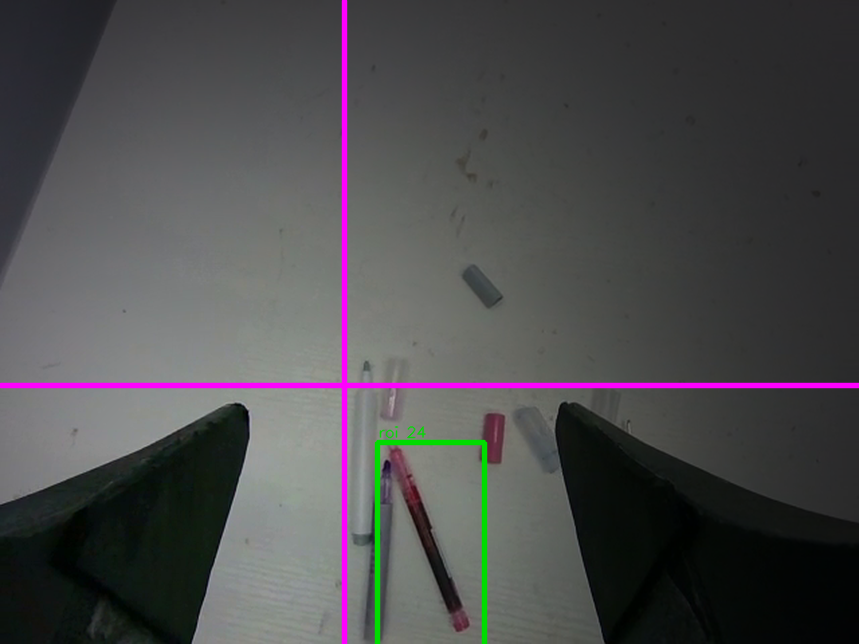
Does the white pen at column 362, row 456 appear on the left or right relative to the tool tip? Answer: Left.
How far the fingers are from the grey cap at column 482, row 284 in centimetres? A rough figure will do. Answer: Approximately 22 centimetres.
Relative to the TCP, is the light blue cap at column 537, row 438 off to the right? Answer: Yep.
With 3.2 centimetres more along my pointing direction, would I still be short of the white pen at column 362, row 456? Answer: Yep.
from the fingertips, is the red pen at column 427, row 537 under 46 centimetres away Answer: Yep.
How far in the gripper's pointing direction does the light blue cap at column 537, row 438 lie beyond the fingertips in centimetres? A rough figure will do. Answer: Approximately 9 centimetres.
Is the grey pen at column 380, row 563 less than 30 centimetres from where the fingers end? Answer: Yep.
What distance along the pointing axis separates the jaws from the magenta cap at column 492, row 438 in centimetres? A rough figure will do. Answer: Approximately 9 centimetres.
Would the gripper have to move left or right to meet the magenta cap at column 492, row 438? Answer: Right.
